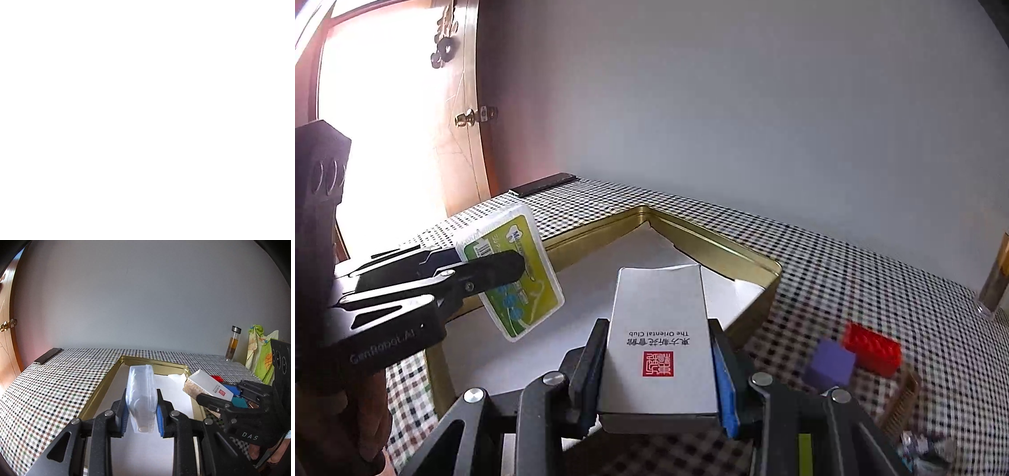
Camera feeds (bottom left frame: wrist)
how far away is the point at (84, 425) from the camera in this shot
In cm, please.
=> 6.2 cm
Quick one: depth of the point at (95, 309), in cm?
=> 44.1 cm
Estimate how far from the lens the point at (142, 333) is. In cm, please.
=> 50.9 cm
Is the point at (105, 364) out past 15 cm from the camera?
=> Yes
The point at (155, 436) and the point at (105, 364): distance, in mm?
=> 264 mm
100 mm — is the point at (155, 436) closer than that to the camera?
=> No
